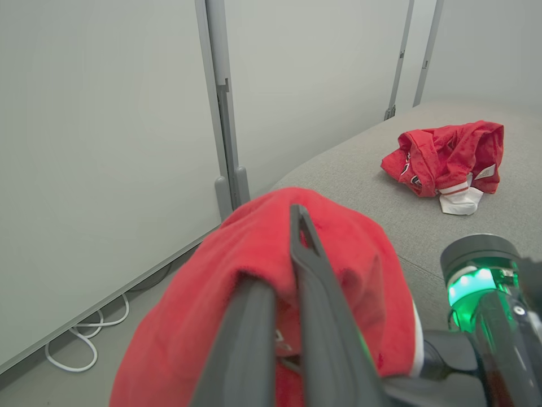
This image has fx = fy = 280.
Which is closer: the spot at column 400, row 18, the spot at column 16, row 60? Reply in plain English. Answer: The spot at column 16, row 60, by the look of it.
Camera-to-grey seat @ column 524, row 225 range? Tell me briefly. Answer: It's about 400 mm away.
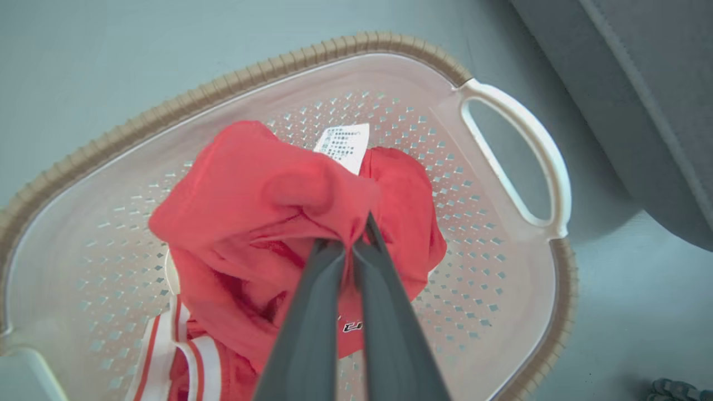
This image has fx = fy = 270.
Which is closer: the basket @ column 222, row 83, the spot at column 589, row 192? Tell me briefly. Answer: The basket @ column 222, row 83, by the look of it.
Camera-to-spot at column 517, row 160 range? Tell me briefly. Answer: It's about 352 mm away.
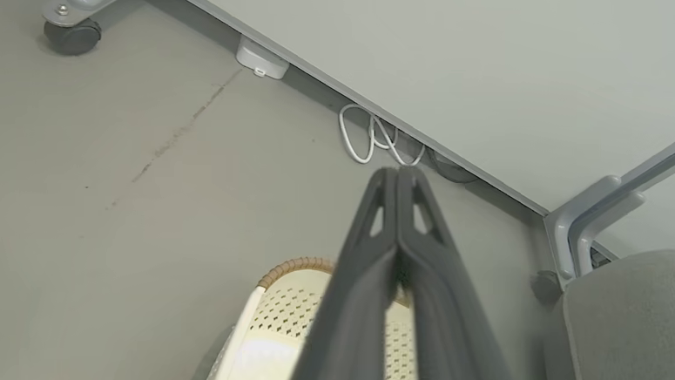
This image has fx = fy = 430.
Which is closer: the basket @ column 260, row 363, the spot at column 486, row 138? Tell me briefly. Answer: The basket @ column 260, row 363, by the look of it.
Camera-to-spot at column 205, row 200 range? Tell me briefly. Answer: It's about 625 mm away.
